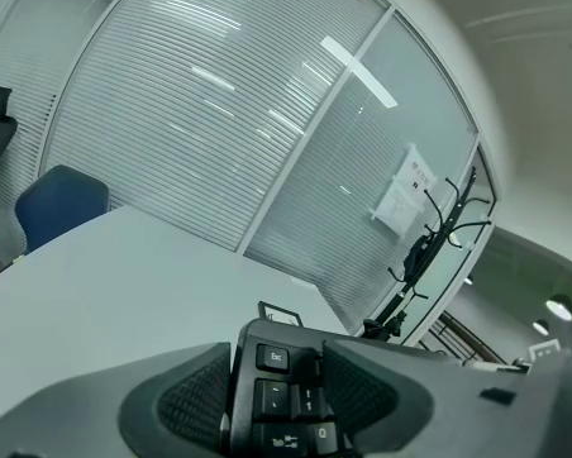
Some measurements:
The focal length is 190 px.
- What's the range from the camera to the spot at (208,365)?
- 73 millimetres.
- Okay, how far behind the spot at (253,268) does the spot at (447,242) sit?
- 611 millimetres.
- What distance separates the spot at (117,144) from the camera?
- 589 millimetres.
